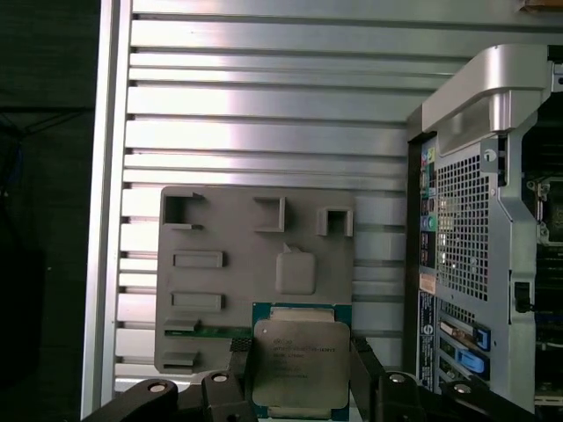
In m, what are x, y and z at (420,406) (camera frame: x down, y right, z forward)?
(0.053, 0.039, 0.096)

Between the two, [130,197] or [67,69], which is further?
[67,69]

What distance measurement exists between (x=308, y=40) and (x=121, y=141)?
0.810 ft

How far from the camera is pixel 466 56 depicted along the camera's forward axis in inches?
15.83

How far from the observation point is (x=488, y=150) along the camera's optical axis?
0.243 meters

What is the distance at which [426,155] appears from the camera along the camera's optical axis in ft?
1.207

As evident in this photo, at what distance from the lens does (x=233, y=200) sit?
1.290 feet

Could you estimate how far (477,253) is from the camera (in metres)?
0.268

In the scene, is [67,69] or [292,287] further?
[67,69]

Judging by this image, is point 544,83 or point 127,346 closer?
point 544,83

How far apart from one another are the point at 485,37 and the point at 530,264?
0.308m

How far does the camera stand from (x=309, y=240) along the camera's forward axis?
15.40 inches

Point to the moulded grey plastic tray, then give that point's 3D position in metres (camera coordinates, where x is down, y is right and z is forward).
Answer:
[229, 291], at (0.086, -0.056, 0.389)

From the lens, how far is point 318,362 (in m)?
0.151

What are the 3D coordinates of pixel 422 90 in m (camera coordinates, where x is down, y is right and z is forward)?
(-0.144, 0.165, 0.402)

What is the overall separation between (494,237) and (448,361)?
166 mm

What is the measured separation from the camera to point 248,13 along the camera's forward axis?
0.406 meters

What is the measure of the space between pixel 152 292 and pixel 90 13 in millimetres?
1331
